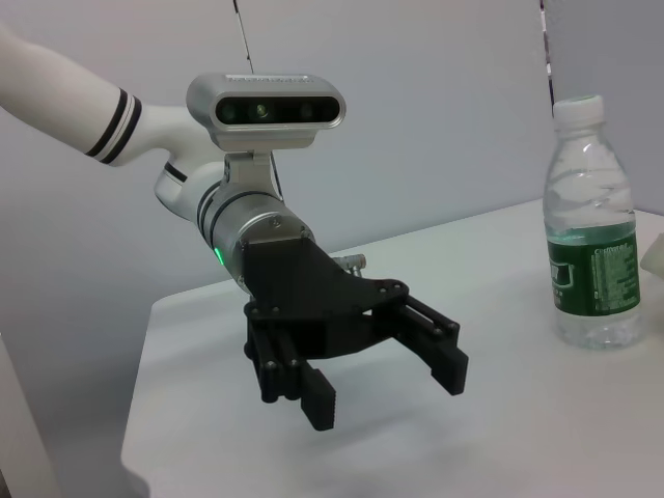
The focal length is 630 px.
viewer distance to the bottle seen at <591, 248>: 43.4 cm
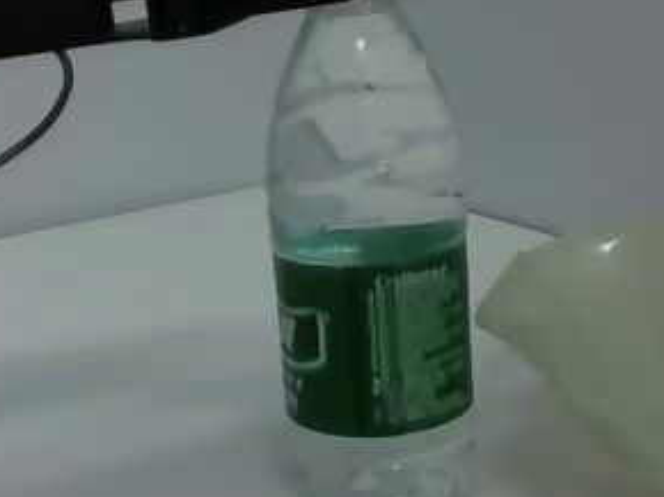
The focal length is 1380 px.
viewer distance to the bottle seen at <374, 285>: 40.0 cm
